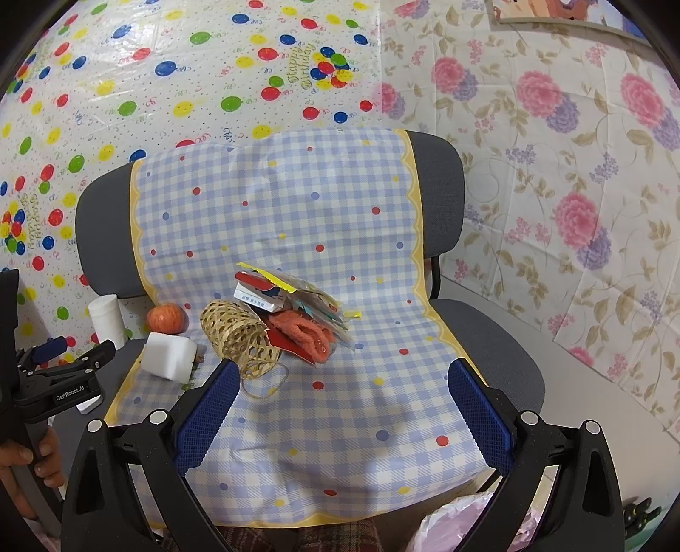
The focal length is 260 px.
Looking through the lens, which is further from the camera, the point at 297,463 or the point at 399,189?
the point at 399,189

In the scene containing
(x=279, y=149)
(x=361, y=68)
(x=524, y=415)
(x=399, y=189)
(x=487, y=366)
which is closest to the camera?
(x=524, y=415)

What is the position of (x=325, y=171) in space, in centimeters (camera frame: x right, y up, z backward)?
(-3.3, 22.1, -45.6)

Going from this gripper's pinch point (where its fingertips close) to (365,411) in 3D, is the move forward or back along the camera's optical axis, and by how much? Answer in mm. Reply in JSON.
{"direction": "forward", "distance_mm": 176}

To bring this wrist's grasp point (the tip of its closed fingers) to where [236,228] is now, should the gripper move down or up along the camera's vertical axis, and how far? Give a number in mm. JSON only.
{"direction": "up", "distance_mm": 147}

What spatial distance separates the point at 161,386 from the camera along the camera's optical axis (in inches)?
12.86

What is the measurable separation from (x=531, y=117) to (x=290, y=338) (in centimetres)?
63.4

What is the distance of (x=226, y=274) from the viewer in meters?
0.461

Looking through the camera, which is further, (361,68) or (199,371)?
(361,68)

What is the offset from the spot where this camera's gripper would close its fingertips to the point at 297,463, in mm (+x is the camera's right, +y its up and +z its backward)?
(-50, -150, -105)

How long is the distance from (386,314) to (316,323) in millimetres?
201

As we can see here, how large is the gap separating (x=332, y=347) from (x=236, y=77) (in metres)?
0.675

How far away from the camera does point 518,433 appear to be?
0.058 meters

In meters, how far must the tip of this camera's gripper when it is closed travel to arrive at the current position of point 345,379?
0.241

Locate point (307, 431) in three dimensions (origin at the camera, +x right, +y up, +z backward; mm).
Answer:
(-41, -165, -273)

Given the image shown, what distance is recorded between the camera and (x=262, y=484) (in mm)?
219

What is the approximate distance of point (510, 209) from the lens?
19.32 inches

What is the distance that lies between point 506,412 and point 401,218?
0.474m

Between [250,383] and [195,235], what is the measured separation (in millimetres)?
280

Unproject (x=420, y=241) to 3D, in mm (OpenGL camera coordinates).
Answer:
(161, 99, -520)

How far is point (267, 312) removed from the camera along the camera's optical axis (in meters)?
0.384

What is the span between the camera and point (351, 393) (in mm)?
332

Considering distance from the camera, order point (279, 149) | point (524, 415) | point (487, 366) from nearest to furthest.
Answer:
point (524, 415), point (487, 366), point (279, 149)

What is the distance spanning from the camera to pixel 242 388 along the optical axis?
1.063 ft

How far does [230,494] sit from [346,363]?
0.250 metres

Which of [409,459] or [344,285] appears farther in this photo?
[344,285]

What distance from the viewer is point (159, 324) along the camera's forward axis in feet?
1.364
